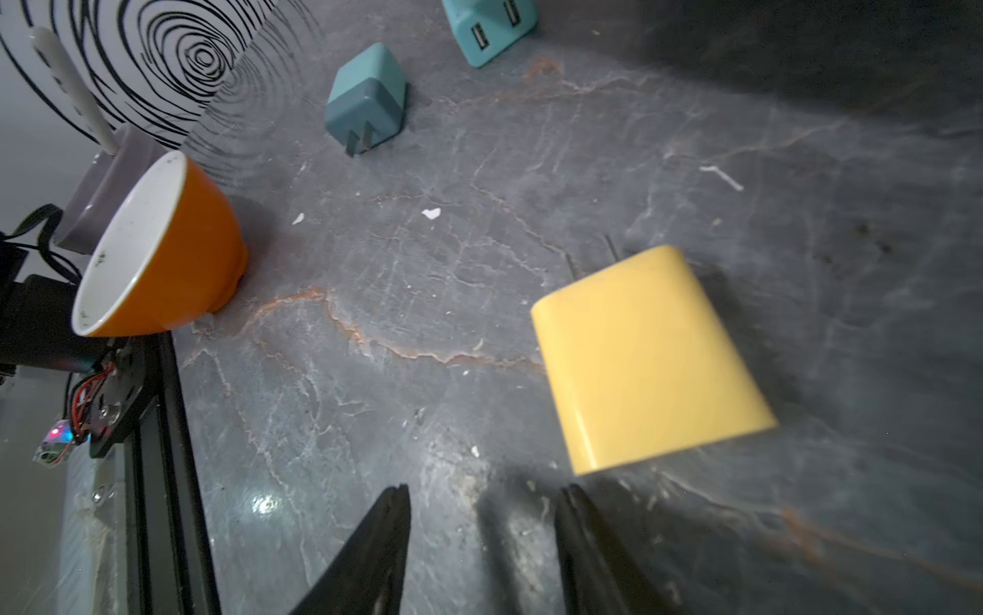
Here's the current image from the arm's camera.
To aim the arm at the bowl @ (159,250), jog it 17.1 centimetres to the left and 3.1 centimetres up.
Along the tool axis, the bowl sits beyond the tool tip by 11.1 centimetres.
